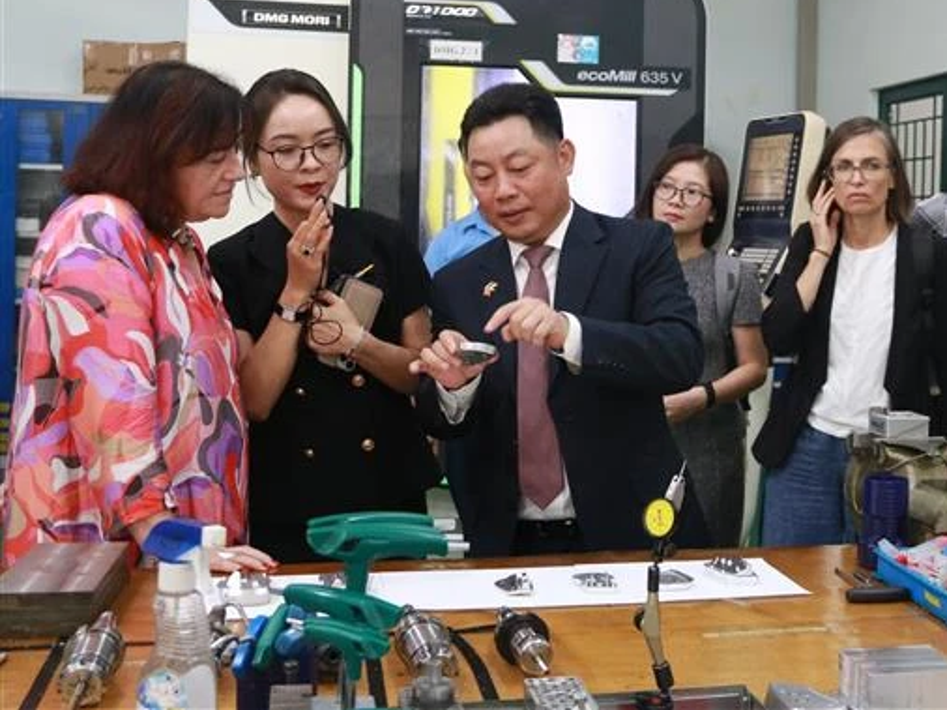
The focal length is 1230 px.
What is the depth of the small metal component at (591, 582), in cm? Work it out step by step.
Edge pixels: (572, 581), (617, 581)
Real size ≈ 6.5 cm
Size in the image = 617 - 572 = 45 px
Depth = focal length × real size / size in the image = 1230 × 6.5 / 45 = 177.7 cm
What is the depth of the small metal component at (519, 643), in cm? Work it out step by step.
Edge pixels: (527, 610), (527, 676)
Real size ≈ 7.9 cm
Size in the image = 676 - 610 = 66 px
Depth = focal length × real size / size in the image = 1230 × 7.9 / 66 = 147.2 cm
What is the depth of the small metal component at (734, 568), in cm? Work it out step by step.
Edge pixels: (704, 564), (757, 573)
Real size ≈ 8.2 cm
Size in the image = √((757 - 704)² + (573 - 564)²) = 54 px
Depth = focal length × real size / size in the image = 1230 × 8.2 / 54 = 186.8 cm
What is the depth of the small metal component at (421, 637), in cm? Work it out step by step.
Edge pixels: (410, 606), (410, 673)
Real size ≈ 7.7 cm
Size in the image = 673 - 606 = 67 px
Depth = focal length × real size / size in the image = 1230 × 7.7 / 67 = 141.4 cm
